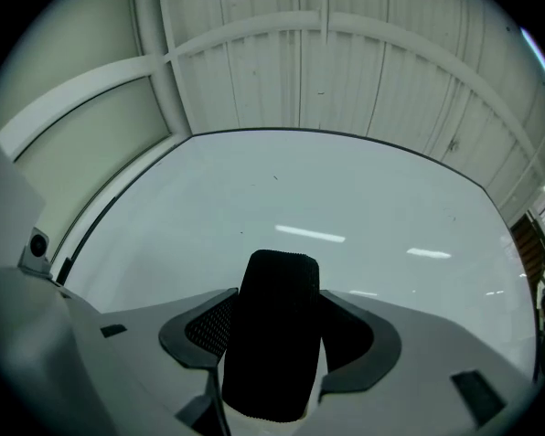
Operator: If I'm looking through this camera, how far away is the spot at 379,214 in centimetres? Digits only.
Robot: 17.2
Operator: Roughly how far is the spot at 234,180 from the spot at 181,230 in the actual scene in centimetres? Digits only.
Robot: 12.0
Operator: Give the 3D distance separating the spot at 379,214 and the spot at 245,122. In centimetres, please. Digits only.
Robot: 154.0
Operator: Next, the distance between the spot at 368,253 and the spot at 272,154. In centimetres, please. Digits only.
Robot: 25.3
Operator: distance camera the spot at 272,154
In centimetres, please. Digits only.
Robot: 28.0
